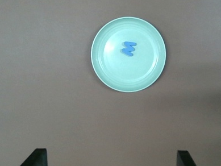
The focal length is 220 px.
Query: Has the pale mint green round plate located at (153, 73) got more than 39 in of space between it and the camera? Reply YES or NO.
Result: NO
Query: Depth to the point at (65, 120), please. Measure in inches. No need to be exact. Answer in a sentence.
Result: The distance from the camera to the point at (65, 120) is 25 in.
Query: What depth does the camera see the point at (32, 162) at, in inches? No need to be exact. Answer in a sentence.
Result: From the lens, the point at (32, 162) is about 5 in away.
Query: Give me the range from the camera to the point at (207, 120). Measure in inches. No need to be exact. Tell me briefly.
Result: The point at (207, 120) sits 24 in from the camera.
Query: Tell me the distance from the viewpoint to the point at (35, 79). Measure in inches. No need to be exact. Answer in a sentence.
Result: By my estimate, the point at (35, 79) is 25 in from the camera.
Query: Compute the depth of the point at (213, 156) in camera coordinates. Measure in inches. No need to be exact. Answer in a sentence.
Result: In this image, the depth of the point at (213, 156) is roughly 25 in.
